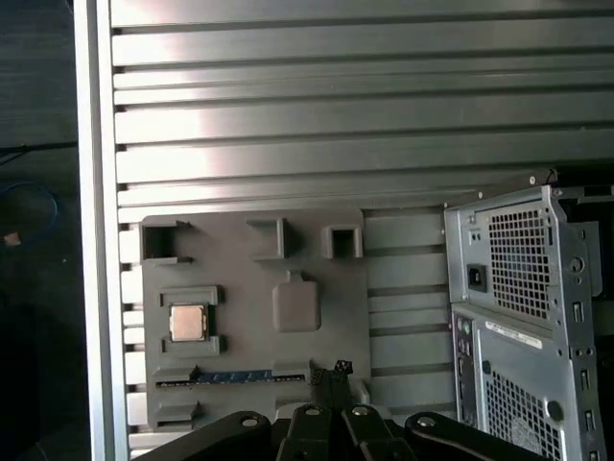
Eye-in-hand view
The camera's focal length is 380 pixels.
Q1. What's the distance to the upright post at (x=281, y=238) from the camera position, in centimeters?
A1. 33.6 cm.

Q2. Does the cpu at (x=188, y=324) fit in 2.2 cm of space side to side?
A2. No.

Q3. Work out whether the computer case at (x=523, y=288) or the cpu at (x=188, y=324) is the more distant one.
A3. The cpu.

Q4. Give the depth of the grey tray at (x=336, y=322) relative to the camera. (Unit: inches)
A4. 14.7 in.

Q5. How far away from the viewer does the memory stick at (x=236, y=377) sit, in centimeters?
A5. 35.7 cm.

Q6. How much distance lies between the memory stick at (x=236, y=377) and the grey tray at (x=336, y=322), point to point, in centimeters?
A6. 10.8 cm.

